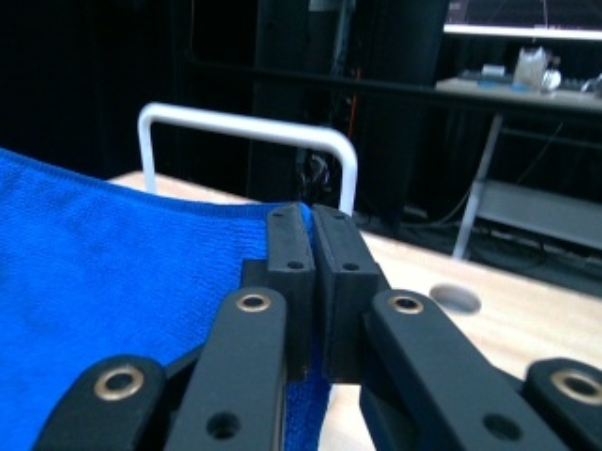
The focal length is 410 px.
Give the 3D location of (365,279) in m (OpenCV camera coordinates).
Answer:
(0.012, 0.010, 0.077)

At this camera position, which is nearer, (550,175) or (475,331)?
(475,331)

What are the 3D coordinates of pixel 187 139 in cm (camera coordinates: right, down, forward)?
(-43.9, -33.0, 154.7)

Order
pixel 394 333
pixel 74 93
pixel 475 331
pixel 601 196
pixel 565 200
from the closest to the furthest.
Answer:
pixel 394 333, pixel 475 331, pixel 74 93, pixel 565 200, pixel 601 196

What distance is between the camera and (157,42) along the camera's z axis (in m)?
1.42

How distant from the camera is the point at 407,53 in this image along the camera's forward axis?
5.211ft

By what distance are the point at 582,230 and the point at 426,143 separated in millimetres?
738

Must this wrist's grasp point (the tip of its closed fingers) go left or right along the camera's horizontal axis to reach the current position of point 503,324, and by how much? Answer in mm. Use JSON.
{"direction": "right", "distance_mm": 188}

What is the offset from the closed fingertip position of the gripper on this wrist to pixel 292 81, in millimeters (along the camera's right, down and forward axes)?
(-28, -439, 1117)

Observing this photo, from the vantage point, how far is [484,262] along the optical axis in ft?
5.80

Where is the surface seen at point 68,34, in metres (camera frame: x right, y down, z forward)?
(-0.699, -0.576, 1.176)

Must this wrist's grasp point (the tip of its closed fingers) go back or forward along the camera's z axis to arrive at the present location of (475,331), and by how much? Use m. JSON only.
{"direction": "forward", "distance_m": 0.270}

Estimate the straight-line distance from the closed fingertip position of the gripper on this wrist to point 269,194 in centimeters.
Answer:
160.0

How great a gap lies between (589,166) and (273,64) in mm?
1283

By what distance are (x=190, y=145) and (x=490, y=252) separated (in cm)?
135.8

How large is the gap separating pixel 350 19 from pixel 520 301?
181.0 centimetres

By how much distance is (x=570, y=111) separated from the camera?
0.91 metres

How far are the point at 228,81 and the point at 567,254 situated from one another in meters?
1.60

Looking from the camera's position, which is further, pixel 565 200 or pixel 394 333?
pixel 565 200

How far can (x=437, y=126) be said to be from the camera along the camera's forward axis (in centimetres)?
190.0

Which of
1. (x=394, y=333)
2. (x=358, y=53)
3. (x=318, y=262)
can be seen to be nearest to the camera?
(x=394, y=333)

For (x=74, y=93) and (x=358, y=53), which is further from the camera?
(x=358, y=53)

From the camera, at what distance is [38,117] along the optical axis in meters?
1.17

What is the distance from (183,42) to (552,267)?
5.615ft

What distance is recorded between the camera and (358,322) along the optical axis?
7.9 cm

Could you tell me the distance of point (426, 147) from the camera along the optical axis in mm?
1957

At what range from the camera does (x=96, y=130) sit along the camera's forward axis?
133.5cm
